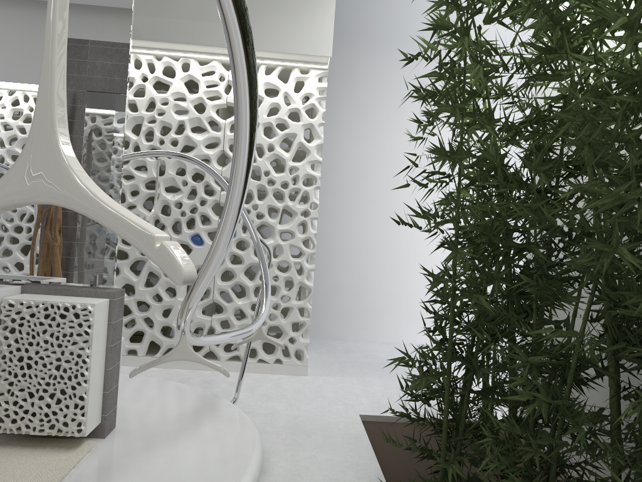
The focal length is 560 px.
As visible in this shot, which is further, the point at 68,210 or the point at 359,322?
the point at 359,322

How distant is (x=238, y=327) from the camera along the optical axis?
5.61 meters

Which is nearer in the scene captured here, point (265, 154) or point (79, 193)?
point (79, 193)

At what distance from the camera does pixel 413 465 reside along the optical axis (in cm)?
363

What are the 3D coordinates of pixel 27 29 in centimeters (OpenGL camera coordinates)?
(-173, 125, -329)

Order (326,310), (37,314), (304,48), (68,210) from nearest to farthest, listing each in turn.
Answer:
(37,314), (68,210), (304,48), (326,310)

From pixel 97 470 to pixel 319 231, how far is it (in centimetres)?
540

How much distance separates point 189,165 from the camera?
5.57 m

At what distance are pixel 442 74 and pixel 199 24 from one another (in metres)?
3.41

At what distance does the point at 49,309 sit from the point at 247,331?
1119mm

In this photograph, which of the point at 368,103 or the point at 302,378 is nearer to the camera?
the point at 302,378

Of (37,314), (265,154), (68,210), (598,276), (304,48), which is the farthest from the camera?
(265,154)

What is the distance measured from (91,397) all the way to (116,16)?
221cm

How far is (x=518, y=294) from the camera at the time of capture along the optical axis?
2997 millimetres

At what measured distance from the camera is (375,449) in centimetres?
387

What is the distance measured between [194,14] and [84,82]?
220cm

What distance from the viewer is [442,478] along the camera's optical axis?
3025mm

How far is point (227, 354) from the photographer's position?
18.4ft

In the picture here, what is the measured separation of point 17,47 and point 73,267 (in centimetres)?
134

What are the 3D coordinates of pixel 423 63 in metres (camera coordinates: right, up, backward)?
(1.47, 2.56, -8.00)

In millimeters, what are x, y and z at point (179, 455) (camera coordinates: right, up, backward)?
(-771, -1172, -3033)

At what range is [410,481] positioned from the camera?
288 centimetres

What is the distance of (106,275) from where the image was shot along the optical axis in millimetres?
3319
